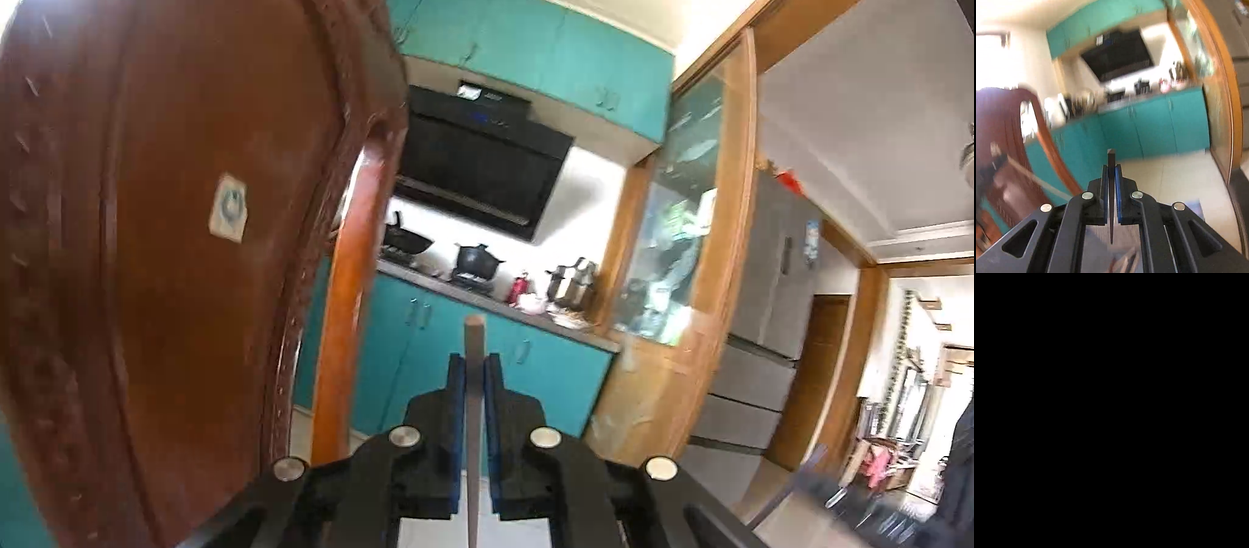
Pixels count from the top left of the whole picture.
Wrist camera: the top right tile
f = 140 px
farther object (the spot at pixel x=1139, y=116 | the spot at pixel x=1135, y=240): The spot at pixel x=1139, y=116.
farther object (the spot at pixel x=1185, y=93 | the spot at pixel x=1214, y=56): The spot at pixel x=1185, y=93.
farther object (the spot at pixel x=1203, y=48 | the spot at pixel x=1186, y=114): The spot at pixel x=1186, y=114.
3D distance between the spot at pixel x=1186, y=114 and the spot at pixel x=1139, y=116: 521 mm.
